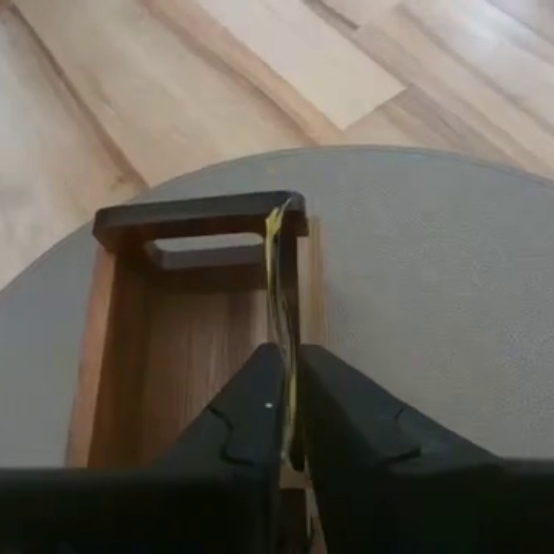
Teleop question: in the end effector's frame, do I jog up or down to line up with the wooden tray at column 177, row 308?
Down
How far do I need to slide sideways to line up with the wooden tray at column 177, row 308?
Left 0.038 m
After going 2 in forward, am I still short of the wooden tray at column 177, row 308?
Yes
